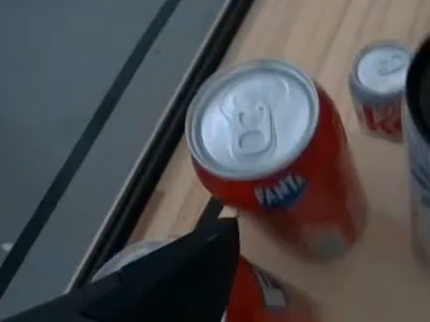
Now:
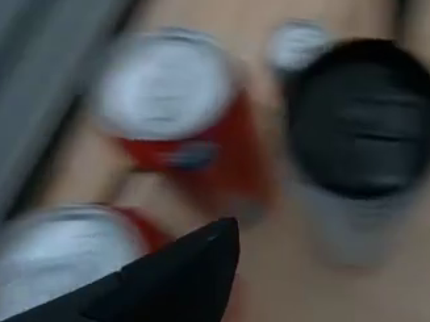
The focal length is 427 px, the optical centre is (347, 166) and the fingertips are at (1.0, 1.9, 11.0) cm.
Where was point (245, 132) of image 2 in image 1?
[334, 163]
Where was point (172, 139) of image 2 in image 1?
[261, 176]
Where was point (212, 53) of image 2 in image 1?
[301, 82]
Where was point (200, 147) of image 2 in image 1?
[288, 183]
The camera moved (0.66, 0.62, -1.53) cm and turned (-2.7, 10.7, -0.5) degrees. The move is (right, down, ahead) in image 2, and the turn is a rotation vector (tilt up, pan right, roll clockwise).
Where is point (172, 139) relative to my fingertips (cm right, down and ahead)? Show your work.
Same point in image 1: (261, 176)
Lens distortion: small
Without the rotation = (261, 176) rotated by (2.7, -10.7, 0.5) degrees = (174, 155)
Disparity in y = 155 - 139 = 16 px
Pixels from centre = 155 - 166 = -11 px
Depth = (focal length * move down - pixels from centre * move ahead) / disparity = (427 * 0.62 - (-11) * (-1.53)) / 16 = (264.74 - 16.83) / 16 = 247.91 / 16 = 15.5 cm
Right of the camera = (x - centre x) * depth / focal length = (172 - 347) * 15.5 / 427 = -6.4 cm
Down from the camera = (y - centre y) * depth / focal length = (139 - 166) * 15.5 / 427 = -1.0 cm
From the fingertips = (right, down, depth) - fingertips = (-6.4, -1.0, 15.5) - (1.0, 1.9, 11.0) = (-7.4, -2.9, 4.5) cm
Between the fingers? no
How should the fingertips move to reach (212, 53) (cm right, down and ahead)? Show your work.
Same point in image 1: (301, 82)
Lens distortion: small
Without the rotation = (301, 82) rotated by (2.7, -10.7, 0.5) degrees = (218, 56)
Disparity in x = 218 - 212 = 6 px, too small to triangulate
Depth ~ 17.6 cm
Right of the camera = (x - centre x) * depth / focal length = (212 - 347) * 17.6 / 427 = -5.6 cm
Down from the camera = (y - centre y) * depth / focal length = (53 - 166) * 17.6 / 427 = -4.7 cm
From the fingertips = (right, down, depth) - fingertips = (-5.6, -4.7, 17.6) - (1.0, 1.9, 11.0) = (-6.6, -6.6, 6.6) cm
Between the fingers? no
